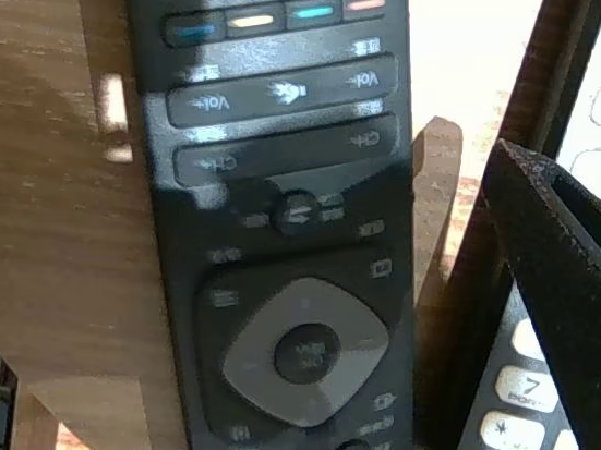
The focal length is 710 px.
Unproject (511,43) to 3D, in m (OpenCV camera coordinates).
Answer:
(0.040, -0.036, 0.146)

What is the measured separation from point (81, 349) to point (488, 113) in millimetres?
98

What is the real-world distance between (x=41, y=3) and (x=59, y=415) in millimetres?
92

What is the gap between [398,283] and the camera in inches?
4.63

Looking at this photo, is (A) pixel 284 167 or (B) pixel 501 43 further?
(B) pixel 501 43

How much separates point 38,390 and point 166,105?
0.288 feet

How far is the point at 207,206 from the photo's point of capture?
104 millimetres

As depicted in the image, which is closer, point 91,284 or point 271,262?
point 271,262

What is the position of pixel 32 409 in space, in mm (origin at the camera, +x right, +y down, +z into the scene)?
(-61, 42, 157)

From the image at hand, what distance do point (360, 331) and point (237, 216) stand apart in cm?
2.9

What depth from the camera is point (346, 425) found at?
4.87 inches

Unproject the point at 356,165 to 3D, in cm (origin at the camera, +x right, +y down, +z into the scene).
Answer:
(0.8, -0.9, 10.7)

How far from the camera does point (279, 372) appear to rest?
117 millimetres

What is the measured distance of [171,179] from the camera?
102 millimetres

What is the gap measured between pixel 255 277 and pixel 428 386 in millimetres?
75

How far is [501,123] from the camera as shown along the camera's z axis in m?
0.151

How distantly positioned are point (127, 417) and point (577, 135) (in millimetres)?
110

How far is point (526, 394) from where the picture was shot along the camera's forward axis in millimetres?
157

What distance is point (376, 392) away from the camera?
0.124m

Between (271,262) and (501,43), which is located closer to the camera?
(271,262)

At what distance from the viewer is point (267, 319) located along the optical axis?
0.370 feet
